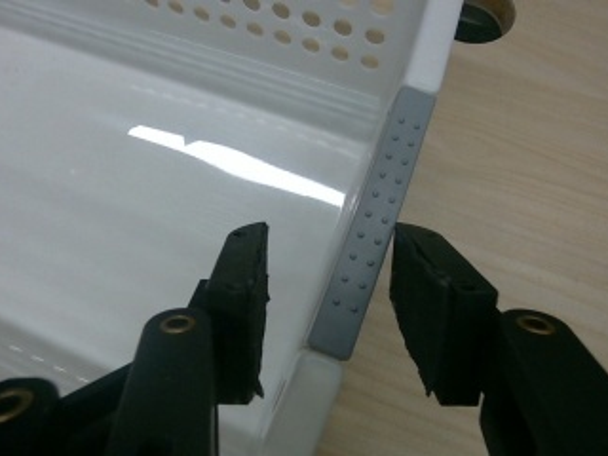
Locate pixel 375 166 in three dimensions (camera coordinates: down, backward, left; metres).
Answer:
(-0.017, -0.114, -0.020)

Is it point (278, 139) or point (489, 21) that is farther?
point (489, 21)

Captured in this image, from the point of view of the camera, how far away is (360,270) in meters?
0.10

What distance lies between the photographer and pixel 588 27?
22.8cm

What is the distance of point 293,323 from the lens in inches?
7.06

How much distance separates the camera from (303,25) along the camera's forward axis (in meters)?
0.19

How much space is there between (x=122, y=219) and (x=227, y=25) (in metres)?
0.11

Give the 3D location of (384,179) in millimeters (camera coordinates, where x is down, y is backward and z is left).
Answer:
(-13, -113, -22)

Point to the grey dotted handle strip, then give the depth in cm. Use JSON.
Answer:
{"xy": [373, 223], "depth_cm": 10.6}

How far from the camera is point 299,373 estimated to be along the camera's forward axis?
0.10 m

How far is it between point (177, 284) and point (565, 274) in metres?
0.17

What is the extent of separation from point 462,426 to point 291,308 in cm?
8.3

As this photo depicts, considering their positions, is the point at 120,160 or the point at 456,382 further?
the point at 120,160

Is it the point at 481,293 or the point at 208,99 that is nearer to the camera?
the point at 481,293

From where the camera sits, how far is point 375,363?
0.17m

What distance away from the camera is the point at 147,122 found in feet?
0.70

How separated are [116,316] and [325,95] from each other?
147 mm

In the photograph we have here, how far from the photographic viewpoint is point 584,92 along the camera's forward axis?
21.5 cm
